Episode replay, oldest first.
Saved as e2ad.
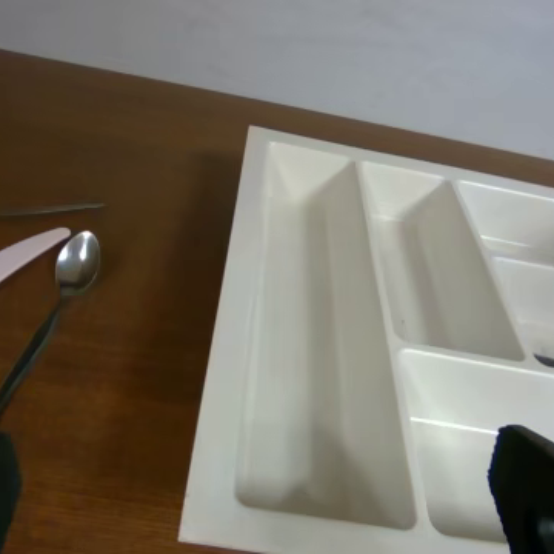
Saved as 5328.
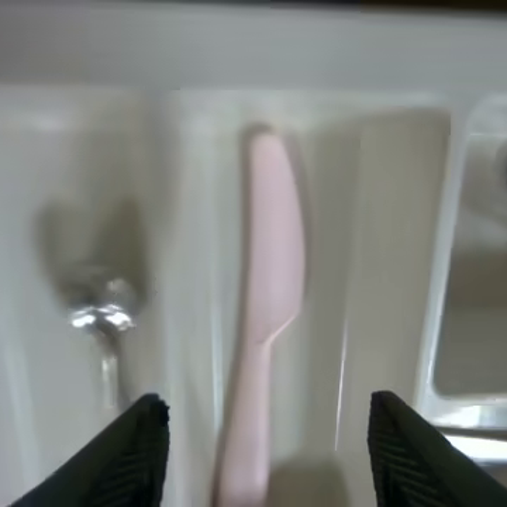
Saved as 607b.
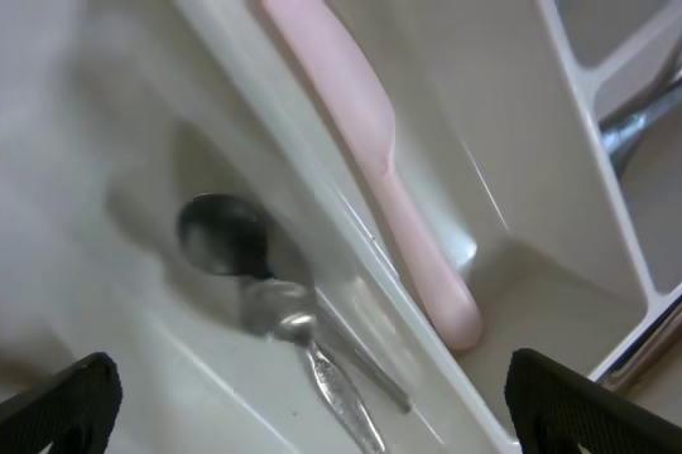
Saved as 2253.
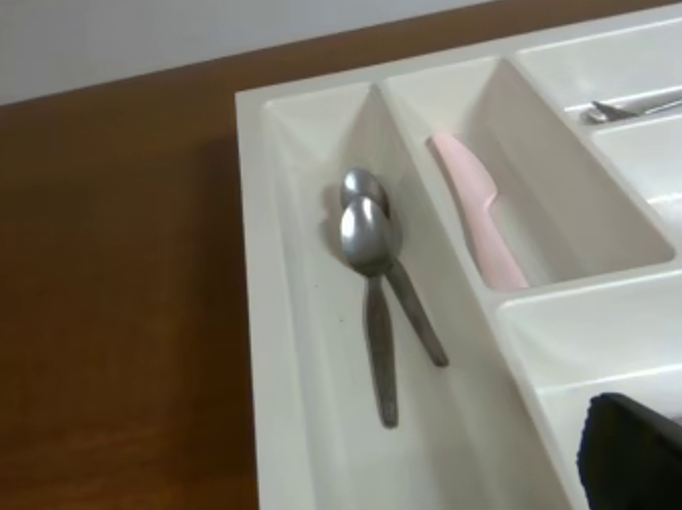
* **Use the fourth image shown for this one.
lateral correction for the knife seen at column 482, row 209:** right: 11.6 centimeters
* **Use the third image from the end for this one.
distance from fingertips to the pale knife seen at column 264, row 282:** 8.9 centimeters
